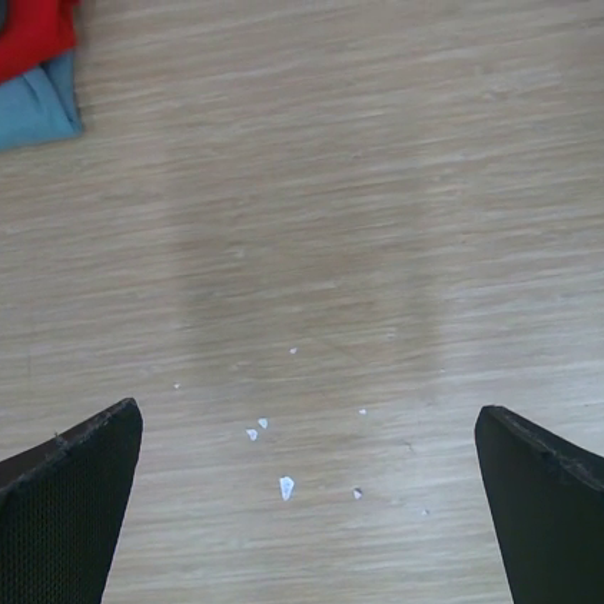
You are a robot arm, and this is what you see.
Q1. So in this frame, is the gripper off to the right or the left of the salmon-red t-shirt at (36,35)?
A1. Right

Q2. So if the arm pushes the gripper 130 millimeters forward, do the fingertips end up past the cloth at (30,110) or not? True or false?
A2. False

Q3. Quick check: is the cloth at (30,110) left or right of the hand in the frame?
A3. Left

